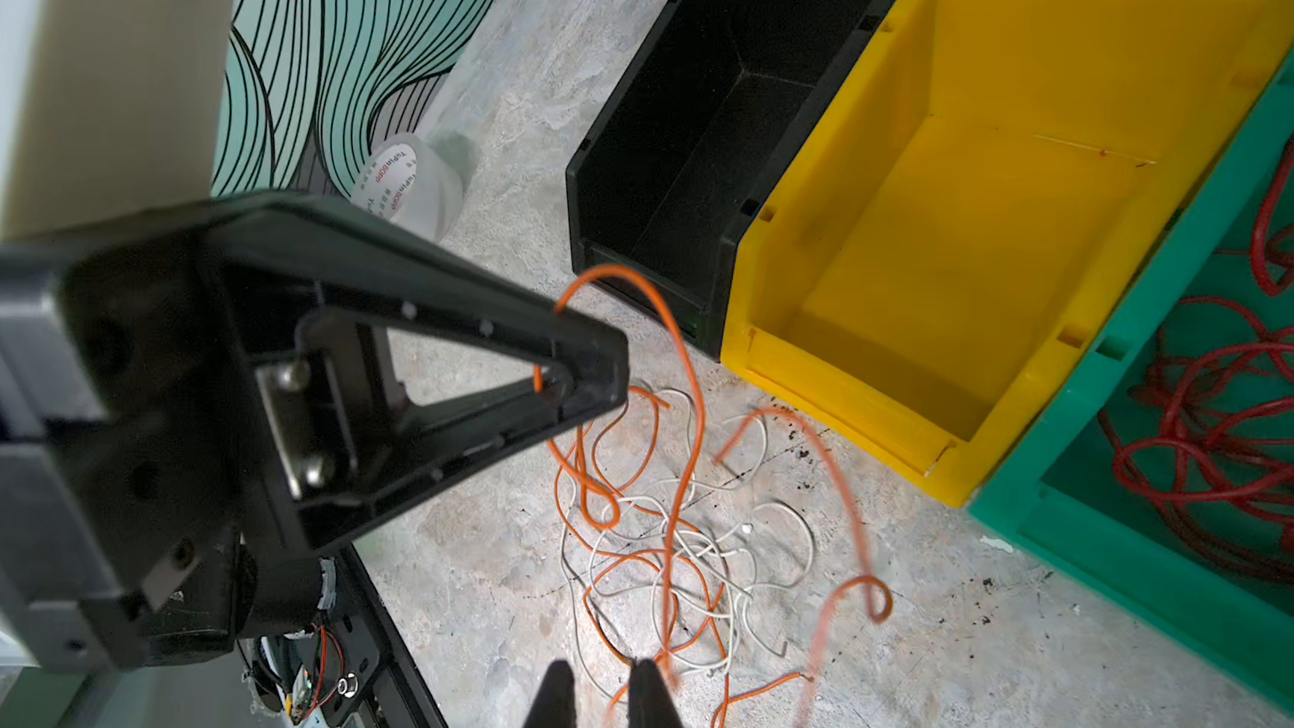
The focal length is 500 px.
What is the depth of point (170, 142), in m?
0.099
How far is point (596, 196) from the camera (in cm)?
30.4
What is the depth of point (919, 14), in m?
0.213
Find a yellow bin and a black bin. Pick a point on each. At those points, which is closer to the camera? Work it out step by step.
Yellow bin: pixel (1048, 92), depth: about 22.1 cm
Black bin: pixel (764, 27), depth: about 29.3 cm
Compare the depths: 22.1 < 29.3
Answer: yellow bin
